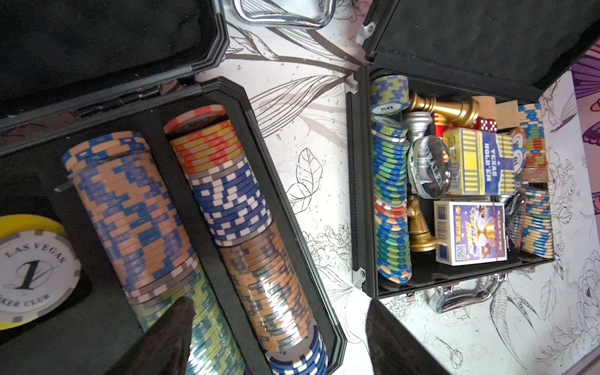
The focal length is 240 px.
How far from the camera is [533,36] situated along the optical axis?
0.293 metres

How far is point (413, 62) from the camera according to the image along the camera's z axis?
0.794 ft

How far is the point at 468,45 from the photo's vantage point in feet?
0.855

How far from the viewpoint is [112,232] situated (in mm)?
112

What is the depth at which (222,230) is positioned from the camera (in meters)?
0.139

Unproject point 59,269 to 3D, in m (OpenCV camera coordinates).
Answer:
(-0.124, 0.040, 0.114)

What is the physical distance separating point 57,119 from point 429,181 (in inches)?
12.01

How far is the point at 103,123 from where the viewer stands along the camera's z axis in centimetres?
12.3

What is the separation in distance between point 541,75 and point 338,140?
311 mm

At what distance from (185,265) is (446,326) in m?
0.314

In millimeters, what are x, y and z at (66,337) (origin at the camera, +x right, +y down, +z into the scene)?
(-118, 71, 114)

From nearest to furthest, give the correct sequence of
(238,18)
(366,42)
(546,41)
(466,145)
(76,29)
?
(76,29), (238,18), (366,42), (466,145), (546,41)

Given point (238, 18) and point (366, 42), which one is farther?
point (366, 42)

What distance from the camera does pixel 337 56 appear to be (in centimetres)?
25.4

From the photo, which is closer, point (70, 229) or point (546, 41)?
point (70, 229)

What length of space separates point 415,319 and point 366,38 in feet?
0.936

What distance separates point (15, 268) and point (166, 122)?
0.098 metres

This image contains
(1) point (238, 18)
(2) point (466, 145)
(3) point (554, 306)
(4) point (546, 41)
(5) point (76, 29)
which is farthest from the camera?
(3) point (554, 306)

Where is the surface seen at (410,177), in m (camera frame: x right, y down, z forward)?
(0.116, -0.011, 0.265)

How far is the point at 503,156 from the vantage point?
1.005 feet

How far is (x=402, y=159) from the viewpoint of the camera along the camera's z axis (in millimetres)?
242

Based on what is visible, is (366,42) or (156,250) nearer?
(156,250)

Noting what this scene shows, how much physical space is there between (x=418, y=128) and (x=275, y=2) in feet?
0.622
